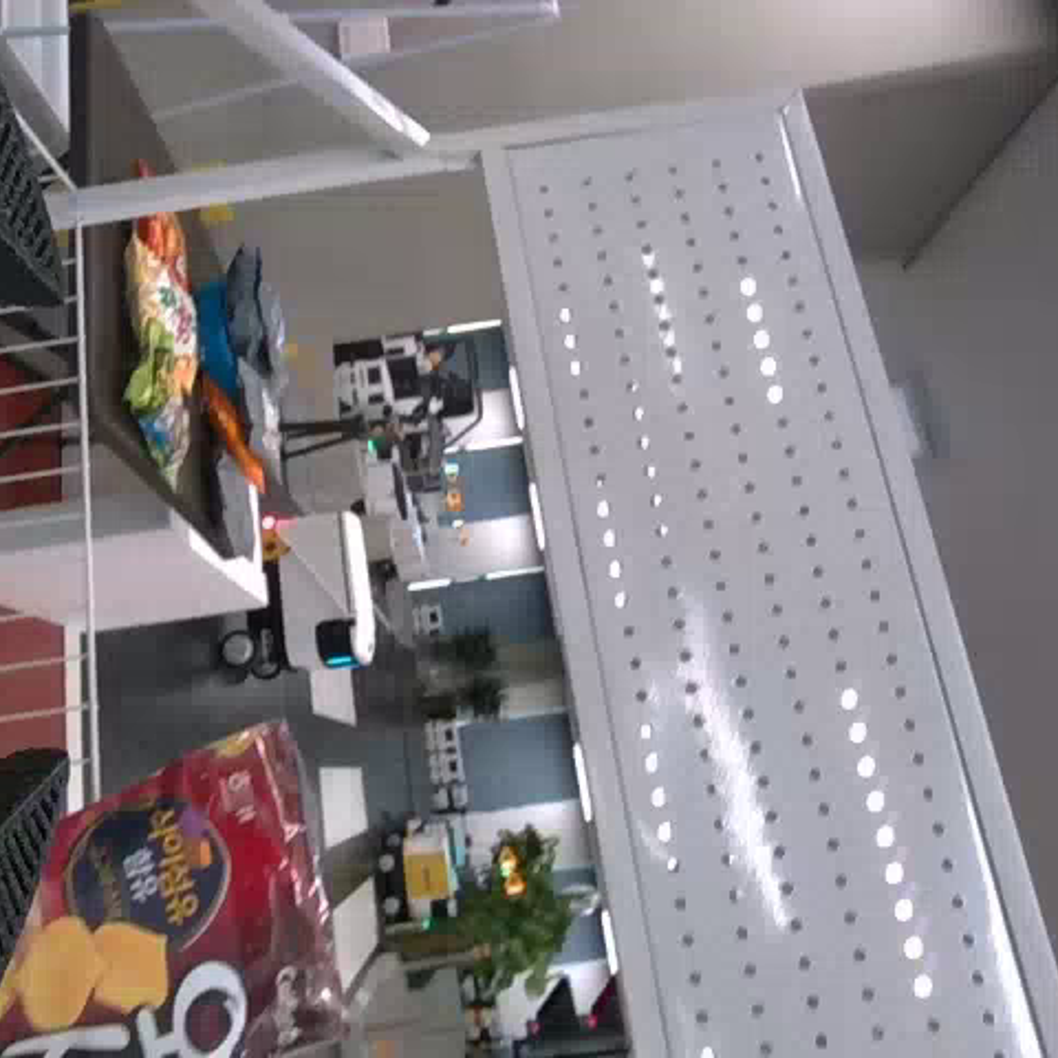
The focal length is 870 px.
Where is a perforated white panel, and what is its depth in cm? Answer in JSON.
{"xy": [735, 596], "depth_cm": 42.6}
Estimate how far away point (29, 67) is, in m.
1.890
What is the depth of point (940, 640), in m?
0.416
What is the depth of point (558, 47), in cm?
207.6
